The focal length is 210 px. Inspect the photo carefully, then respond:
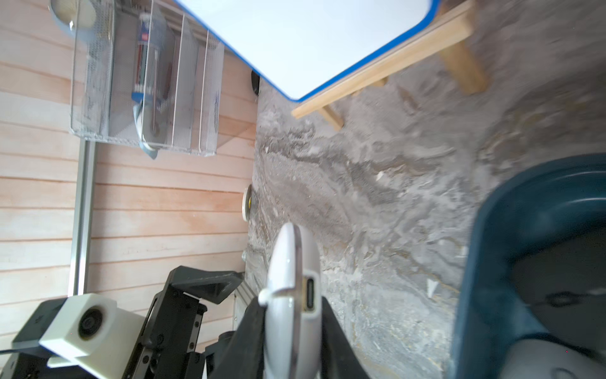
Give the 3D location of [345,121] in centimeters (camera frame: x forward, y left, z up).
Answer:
(35.3, -9.1, 10.2)

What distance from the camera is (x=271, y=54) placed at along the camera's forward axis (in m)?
0.252

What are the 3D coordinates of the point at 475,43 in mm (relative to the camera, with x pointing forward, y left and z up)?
(204, -179, 129)

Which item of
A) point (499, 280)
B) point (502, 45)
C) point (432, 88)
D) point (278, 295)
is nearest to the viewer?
point (278, 295)

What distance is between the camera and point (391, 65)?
18.8cm

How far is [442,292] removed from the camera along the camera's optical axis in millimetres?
220

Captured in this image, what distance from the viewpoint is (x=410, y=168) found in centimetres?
25.4

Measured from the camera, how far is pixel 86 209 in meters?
0.539

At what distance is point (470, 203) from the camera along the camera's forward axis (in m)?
0.203

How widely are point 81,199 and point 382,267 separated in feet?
2.286

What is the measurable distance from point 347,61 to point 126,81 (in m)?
0.562

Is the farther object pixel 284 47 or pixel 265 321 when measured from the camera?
pixel 284 47

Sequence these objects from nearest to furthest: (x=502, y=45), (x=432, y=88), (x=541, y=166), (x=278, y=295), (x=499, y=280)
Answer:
(x=278, y=295) < (x=541, y=166) < (x=499, y=280) < (x=502, y=45) < (x=432, y=88)

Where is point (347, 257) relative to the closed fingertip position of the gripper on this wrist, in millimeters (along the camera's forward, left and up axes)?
(239, -88, -54)

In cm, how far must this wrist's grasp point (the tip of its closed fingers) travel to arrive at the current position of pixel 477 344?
15.8

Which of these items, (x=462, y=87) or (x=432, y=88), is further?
(x=432, y=88)

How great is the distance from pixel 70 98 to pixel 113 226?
0.314m

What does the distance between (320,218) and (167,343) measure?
0.274 meters

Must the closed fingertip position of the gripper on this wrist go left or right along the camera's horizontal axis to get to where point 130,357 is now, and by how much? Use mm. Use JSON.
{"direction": "left", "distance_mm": 135}

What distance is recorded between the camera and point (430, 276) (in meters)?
0.230

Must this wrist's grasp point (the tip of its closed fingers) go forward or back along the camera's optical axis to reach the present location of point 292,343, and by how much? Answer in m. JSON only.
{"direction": "back", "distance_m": 0.034}

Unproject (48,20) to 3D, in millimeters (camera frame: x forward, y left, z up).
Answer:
(485, 556, 358)

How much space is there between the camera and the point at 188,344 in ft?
0.683

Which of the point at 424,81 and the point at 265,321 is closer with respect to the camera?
the point at 265,321

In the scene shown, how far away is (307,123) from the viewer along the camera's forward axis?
44.9cm

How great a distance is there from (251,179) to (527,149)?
0.684 metres

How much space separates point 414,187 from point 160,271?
72.5 centimetres
